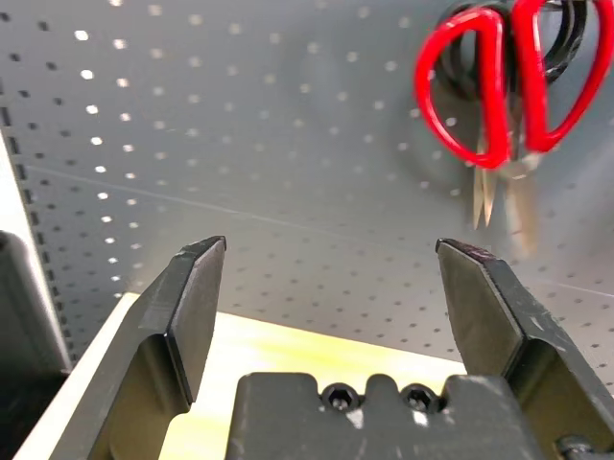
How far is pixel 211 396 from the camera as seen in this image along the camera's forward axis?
1.007 feet

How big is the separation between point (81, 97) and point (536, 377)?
0.298 meters

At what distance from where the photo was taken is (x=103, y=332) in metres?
0.336

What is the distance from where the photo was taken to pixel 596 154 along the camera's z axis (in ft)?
0.821

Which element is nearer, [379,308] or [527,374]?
[527,374]

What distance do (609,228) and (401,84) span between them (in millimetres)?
196

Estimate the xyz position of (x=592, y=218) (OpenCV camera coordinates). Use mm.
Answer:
(212, -9, 277)

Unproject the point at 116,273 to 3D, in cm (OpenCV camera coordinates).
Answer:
(-17.6, 4.1, 35.1)

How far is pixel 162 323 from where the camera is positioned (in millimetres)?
81

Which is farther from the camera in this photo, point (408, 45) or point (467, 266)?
point (408, 45)

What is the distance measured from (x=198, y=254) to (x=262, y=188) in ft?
0.605

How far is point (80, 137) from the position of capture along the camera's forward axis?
10.86 inches

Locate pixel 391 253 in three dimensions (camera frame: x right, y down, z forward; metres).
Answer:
(0.071, 0.019, 0.311)

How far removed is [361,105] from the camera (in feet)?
0.805

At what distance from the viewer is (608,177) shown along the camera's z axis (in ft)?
0.848

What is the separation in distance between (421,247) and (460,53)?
15.4 centimetres

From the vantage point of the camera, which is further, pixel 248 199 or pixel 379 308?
pixel 379 308

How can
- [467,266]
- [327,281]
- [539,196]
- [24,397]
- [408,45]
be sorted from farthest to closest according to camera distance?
[24,397], [327,281], [539,196], [408,45], [467,266]

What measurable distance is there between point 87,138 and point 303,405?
285 mm

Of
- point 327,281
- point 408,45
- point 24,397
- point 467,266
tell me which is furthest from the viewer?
point 24,397

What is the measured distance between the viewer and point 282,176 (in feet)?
0.916

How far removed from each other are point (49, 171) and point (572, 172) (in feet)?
1.267

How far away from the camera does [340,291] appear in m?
0.341
